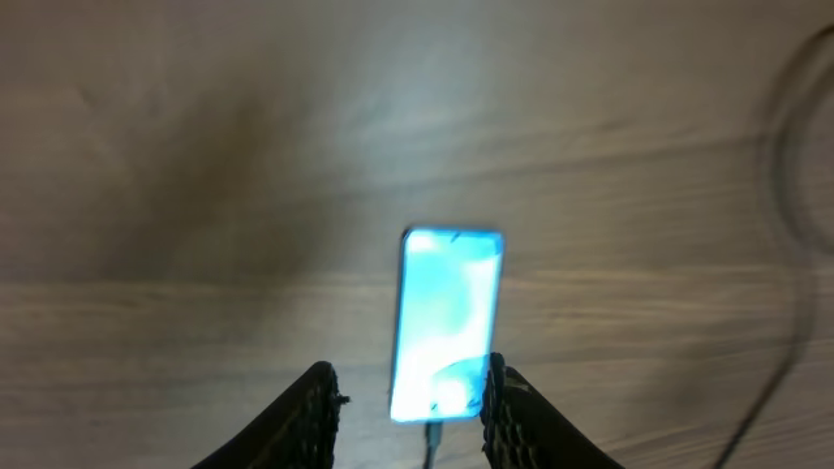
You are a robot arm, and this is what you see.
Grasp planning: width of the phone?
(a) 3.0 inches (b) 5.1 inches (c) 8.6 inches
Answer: (a) 3.0 inches
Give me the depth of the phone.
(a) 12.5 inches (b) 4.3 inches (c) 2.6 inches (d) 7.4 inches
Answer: (a) 12.5 inches
